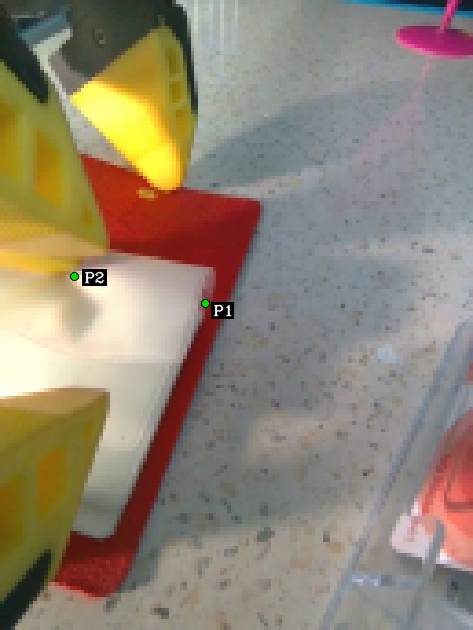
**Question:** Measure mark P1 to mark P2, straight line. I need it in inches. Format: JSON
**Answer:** {"answer_in": 1.8}

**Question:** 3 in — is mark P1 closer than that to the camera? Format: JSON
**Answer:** {"answer": false}

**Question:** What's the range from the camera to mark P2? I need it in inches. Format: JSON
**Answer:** {"answer_in": 5.2}

